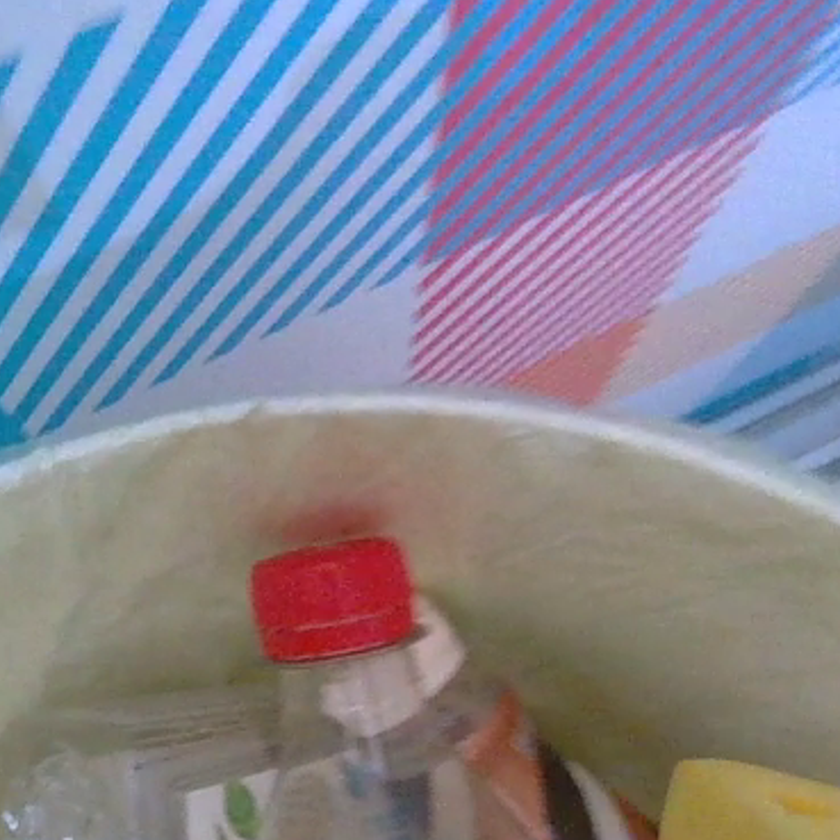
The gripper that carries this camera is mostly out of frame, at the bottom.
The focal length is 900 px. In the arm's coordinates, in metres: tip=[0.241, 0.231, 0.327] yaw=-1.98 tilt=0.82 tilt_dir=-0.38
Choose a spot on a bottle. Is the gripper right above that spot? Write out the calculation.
Bottle: pixel (376, 800)
Where the gripper would land: (325, 809)
Gap right in the image ≈ 0.010 m
Gap up in the image ≈ 0.002 m
Image right, in the arm's axes = (cos(yaw), sin(yaw)) = (cos(-1.98), sin(-1.98)) = (-0.398, -0.917)
Image up, in the arm's axes = (-sin(yaw), cos(yaw)) = (0.917, -0.398)
Move = gap right × image right + gap up × image up = 0.010 × (-0.398, -0.917) + 0.002 × (0.917, -0.398) = (-0.002, -0.010) m
Target = tip + move = (0.241, 0.231) + (-0.002, -0.010) = (0.239, 0.221) m
Length of the move = √((-0.002)² + (-0.010)²) = 0.010 m
Lined up (within 0.02 m)? 0.010 < 0.02, so yes
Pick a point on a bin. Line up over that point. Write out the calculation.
Bin: pixel (686, 599)
Where the gripper would land: (325, 809)
Gap right in the image ≈ 0.065 m
Gap up in the image ≈ 0.035 m
Image right, in the arm's axes = (cos(yaw), sin(yaw)) = (cos(-1.98), sin(-1.98)) = (-0.398, -0.917)
Image up, in the arm's axes = (-sin(yaw), cos(yaw)) = (0.917, -0.398)
Move = gap right × image right + gap up × image up = 0.065 × (-0.398, -0.917) + 0.035 × (0.917, -0.398) = (0.006, -0.074) m
Target = tip + move = (0.241, 0.231) + (0.006, -0.074) = (0.247, 0.157) m
Length of the move = √(0.006² + (-0.074)²) = 0.074 m
Lined up before moving (within 0.02 m)? 0.074 ≥ 0.02, so no
